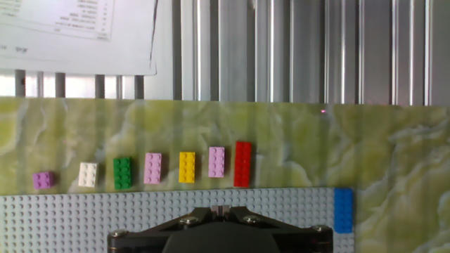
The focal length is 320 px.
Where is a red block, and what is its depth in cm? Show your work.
Position in the image: (242, 146)
Edges: (241, 186), (244, 142)
Size in pixels = √((244 − 241)² + (186 − 142)²) = 44 px
Real size ≈ 4.3 cm
Distance from the camera = focal length × real size ÷ size in pixels = 320 × 4.3 ÷ 44 = 31.3 cm
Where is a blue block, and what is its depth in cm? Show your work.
Position in the image: (342, 192)
Edges: (343, 188), (343, 232)
Size in pixels = 232 − 188 = 44 px
Real size ≈ 4.3 cm
Distance from the camera = focal length × real size ÷ size in pixels = 320 × 4.3 ÷ 44 = 31.3 cm
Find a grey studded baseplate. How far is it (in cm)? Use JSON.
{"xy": [52, 223], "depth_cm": 29.8}
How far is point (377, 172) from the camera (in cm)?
32.0
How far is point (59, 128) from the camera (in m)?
0.305
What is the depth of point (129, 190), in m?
0.307
